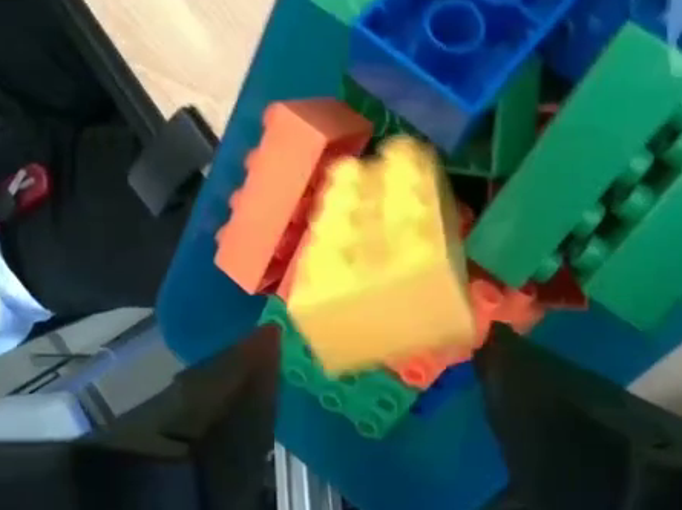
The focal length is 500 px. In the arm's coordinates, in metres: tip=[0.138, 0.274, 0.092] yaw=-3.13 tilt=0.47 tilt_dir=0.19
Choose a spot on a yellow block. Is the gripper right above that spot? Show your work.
Yellow block: at (377, 299)
Where the gripper would land: (385, 340)
Gap right in the image ≈ -0.001 m
Gap up in the image ≈ 0.012 m
Image right, in the arm's axes = (cos(yaw), sin(yaw)) = (cos(-3.13), sin(-3.13)) = (-1.000, -0.012)
Image up, in the arm's axes = (-sin(yaw), cos(yaw)) = (0.012, -1.000)
Move = gap right × image right + gap up × image up = -0.001 × (-1.000, -0.012) + 0.012 × (0.012, -1.000) = (0.001, -0.012) m
Goal = tip + move = (0.138, 0.274) + (0.001, -0.012) = (0.139, 0.262) m
Distance to move = √(0.001² + (-0.012)²) = 0.012 m
Lined up (within 0.02 m)? 0.012 < 0.02, so yes
